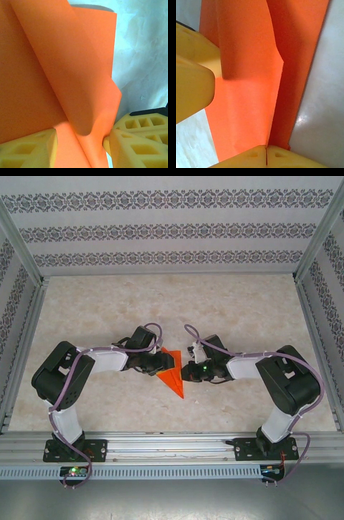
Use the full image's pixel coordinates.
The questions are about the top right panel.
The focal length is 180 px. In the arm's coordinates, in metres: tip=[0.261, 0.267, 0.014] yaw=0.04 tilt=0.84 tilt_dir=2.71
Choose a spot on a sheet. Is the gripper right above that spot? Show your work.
Sheet: pixel (250, 103)
Going straight down, the gripper lands at: (270, 152)
Offset right in the picture ≈ -0.010 m
Offset up in the picture ≈ 0.026 m
Picture right, in the arm's axes = (cos(yaw), sin(yaw)) = (cos(0.04), sin(0.04)) = (0.999, 0.040)
Picture up, in the arm's axes = (-sin(yaw), cos(yaw)) = (-0.040, 0.999)
Move = offset right * picture right + offset up * picture up = -0.010 * (0.999, 0.040) + 0.026 * (-0.040, 0.999) = (-0.011, 0.026) m
New position = tip + move = (0.261, 0.267) + (-0.011, 0.026) = (0.250, 0.293) m
Distance to move = sqrt((-0.011)^2 + 0.026^2) = 0.028 m
Lined up (within 0.02 m)? 0.028 >= 0.02, so no
